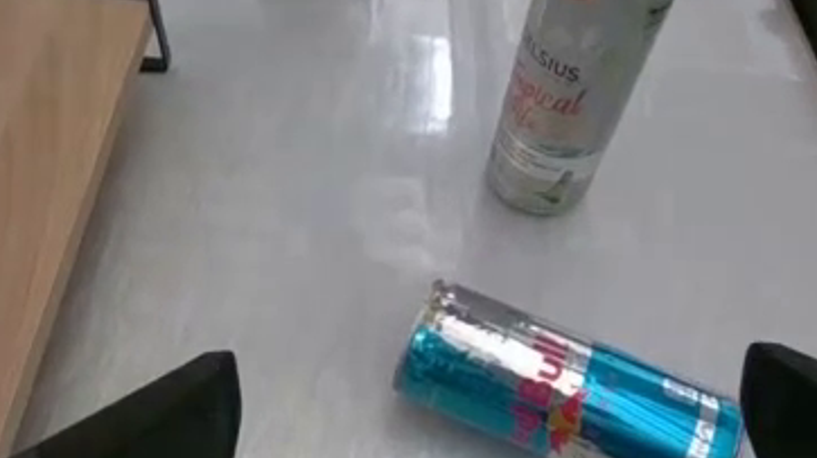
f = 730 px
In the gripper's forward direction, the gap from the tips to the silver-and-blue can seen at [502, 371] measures 0.164m.
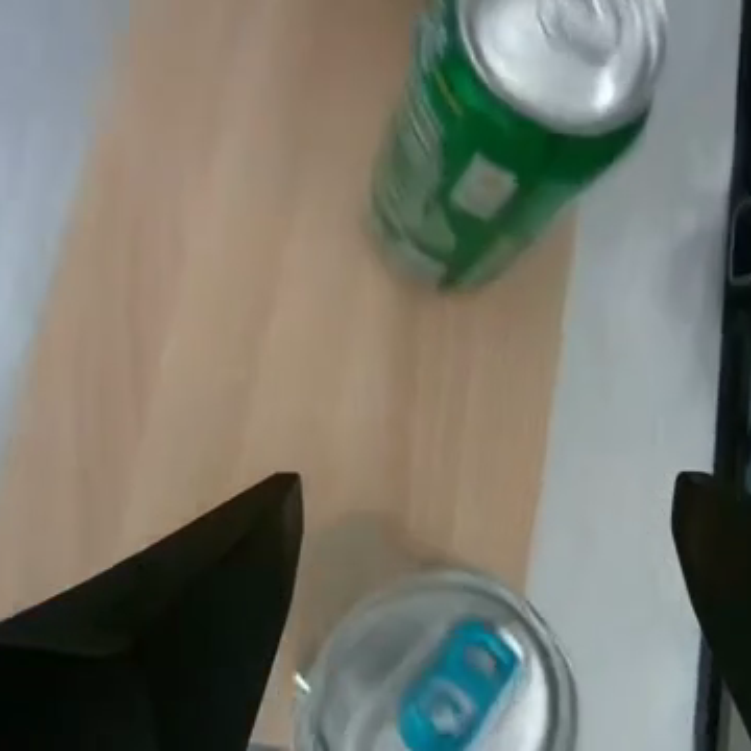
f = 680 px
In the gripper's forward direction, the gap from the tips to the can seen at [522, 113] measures 0.068m.
